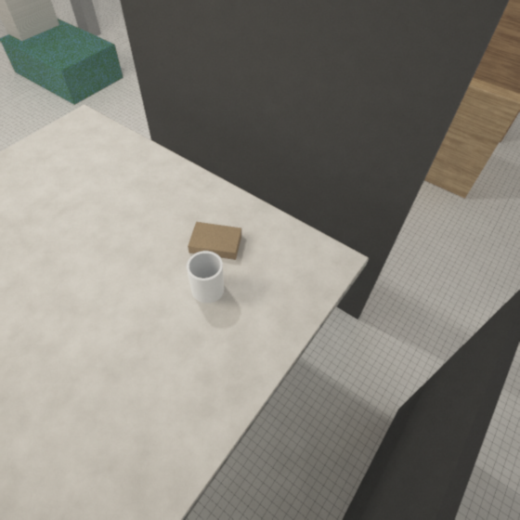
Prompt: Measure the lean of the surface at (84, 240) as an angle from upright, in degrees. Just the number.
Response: 90

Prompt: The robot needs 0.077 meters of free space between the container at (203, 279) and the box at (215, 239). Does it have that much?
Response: No.

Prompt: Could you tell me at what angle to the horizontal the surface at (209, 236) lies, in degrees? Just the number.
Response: 0

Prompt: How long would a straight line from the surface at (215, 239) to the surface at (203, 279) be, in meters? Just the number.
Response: 0.161

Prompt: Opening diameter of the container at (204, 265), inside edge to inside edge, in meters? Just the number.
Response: 0.062

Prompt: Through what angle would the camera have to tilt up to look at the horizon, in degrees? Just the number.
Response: 54

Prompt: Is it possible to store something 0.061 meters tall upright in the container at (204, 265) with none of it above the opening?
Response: Yes.

